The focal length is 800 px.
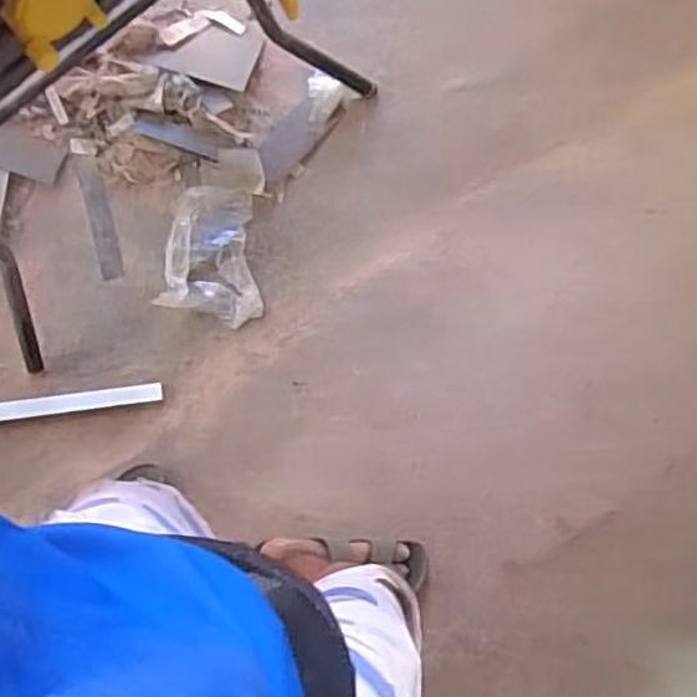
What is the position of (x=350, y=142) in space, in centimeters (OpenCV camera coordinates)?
(0.5, -40.4, 156.4)

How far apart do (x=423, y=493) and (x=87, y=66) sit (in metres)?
0.994

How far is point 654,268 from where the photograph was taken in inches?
57.04

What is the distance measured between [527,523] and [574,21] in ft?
3.328

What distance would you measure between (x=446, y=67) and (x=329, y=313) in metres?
0.549

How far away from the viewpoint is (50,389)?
4.842 feet

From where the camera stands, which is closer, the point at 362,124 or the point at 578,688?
the point at 578,688

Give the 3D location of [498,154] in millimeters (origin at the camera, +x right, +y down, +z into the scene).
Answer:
(297, -383, 1574)

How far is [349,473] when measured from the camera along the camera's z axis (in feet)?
4.633

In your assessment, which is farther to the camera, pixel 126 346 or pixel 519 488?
pixel 126 346

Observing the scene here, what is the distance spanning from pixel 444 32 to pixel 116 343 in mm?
888

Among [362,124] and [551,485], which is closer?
[551,485]

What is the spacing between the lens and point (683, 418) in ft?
4.449

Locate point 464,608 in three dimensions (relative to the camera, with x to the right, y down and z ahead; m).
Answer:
(0.194, 0.436, 1.330)

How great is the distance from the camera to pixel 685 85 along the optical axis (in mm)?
1601

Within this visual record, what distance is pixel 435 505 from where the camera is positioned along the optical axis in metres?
1.370

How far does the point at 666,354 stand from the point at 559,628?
0.506 m

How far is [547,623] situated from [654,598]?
0.182 meters

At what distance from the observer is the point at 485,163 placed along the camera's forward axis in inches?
61.81

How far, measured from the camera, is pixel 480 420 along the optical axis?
1.405 meters

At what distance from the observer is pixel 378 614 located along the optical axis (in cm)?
78.5
